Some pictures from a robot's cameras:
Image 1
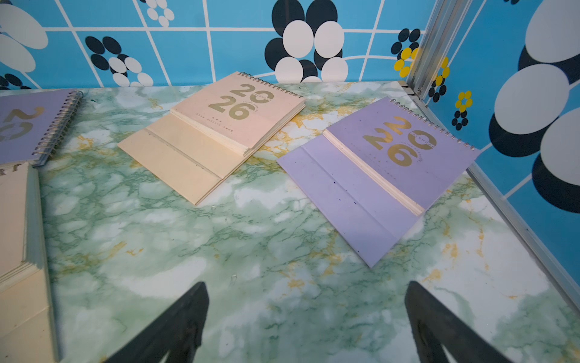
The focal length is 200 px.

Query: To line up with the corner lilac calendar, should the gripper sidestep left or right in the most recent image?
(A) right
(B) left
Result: A
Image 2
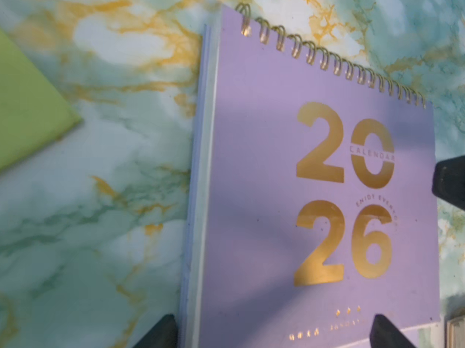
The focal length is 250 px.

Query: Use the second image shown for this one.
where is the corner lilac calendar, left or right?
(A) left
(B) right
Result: B
